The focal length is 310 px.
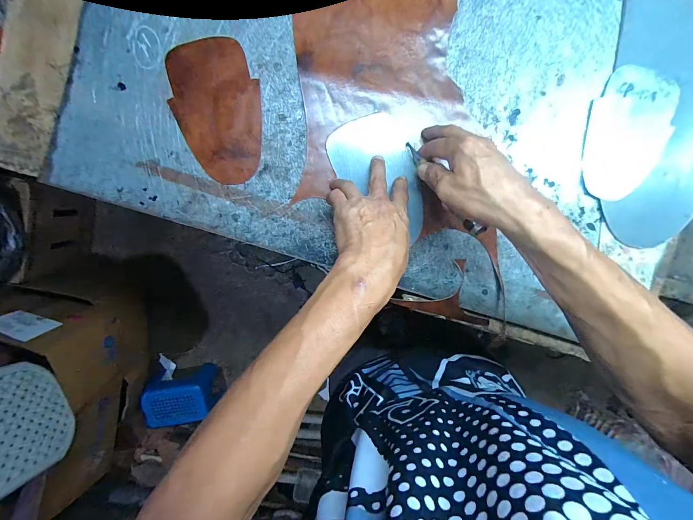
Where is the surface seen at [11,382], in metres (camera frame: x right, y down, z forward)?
(-0.799, 0.292, 0.741)

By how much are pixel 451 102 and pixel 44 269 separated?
4.537 feet

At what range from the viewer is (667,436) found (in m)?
0.261

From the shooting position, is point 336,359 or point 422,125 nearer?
point 336,359

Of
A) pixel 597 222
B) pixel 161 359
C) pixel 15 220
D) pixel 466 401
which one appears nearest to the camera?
pixel 466 401

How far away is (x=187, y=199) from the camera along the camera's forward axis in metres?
0.383

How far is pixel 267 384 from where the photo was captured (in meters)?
0.226

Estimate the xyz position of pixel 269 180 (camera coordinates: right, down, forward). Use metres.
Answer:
(-0.095, -0.099, 0.387)

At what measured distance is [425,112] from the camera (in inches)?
14.88

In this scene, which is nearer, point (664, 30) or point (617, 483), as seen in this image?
point (617, 483)

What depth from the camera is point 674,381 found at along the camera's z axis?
237 mm

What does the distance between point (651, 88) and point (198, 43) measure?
550mm

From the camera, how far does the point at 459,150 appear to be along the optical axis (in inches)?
11.40

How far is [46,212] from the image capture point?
3.567 feet

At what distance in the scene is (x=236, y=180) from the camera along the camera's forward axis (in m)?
0.385

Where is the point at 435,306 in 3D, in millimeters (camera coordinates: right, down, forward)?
(117, 60, 407)

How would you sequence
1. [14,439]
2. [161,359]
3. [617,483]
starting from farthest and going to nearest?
[161,359] > [14,439] > [617,483]

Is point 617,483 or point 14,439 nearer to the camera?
point 617,483

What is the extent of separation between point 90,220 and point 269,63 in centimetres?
126.0

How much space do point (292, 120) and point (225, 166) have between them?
0.100m

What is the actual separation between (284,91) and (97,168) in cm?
24.6

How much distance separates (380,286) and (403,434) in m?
0.160

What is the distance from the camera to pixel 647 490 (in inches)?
7.69
